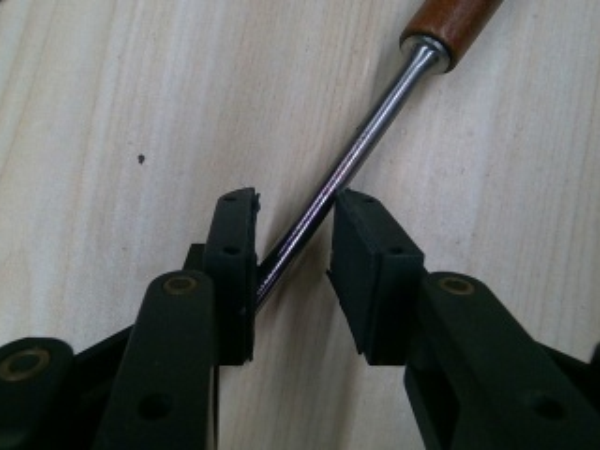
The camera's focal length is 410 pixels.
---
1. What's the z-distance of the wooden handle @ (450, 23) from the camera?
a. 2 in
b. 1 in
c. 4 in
c.
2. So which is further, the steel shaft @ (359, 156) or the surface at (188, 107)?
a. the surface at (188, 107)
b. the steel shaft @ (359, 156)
a.
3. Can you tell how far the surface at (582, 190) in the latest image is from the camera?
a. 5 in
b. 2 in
a.
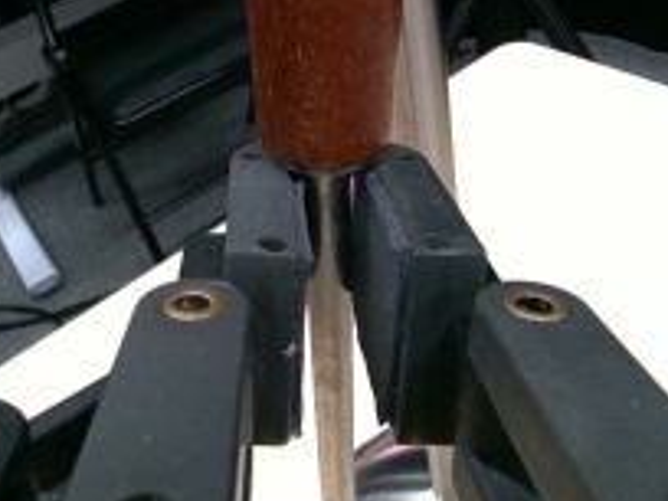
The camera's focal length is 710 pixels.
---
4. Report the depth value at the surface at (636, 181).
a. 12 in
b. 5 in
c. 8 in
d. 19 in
d.
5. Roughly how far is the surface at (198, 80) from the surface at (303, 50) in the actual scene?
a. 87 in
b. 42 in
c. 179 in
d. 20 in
b.
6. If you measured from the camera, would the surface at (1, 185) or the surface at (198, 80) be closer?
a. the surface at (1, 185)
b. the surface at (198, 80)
b.
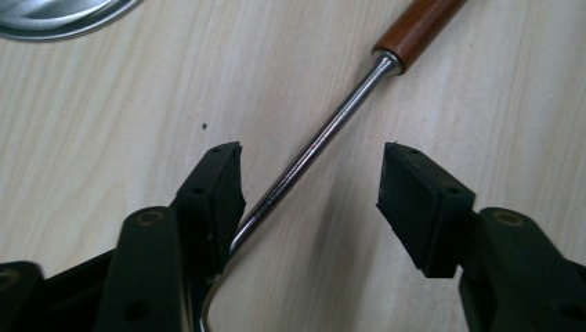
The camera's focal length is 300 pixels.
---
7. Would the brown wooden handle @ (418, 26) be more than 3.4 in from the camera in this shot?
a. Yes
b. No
a.
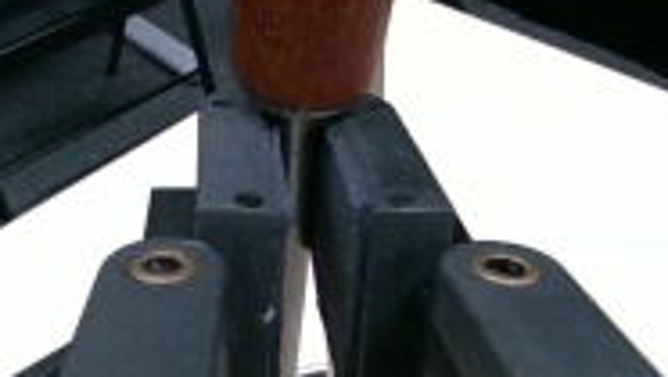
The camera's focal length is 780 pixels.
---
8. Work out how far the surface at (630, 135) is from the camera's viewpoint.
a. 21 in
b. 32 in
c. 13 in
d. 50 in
a.
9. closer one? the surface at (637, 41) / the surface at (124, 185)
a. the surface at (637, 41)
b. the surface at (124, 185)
b.
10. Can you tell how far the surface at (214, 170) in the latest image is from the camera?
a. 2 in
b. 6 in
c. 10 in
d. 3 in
d.
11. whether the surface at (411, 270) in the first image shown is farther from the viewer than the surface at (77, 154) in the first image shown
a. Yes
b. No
b.
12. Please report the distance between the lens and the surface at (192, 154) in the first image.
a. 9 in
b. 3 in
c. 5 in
c.
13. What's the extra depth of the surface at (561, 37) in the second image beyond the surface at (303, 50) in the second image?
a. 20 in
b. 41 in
b.
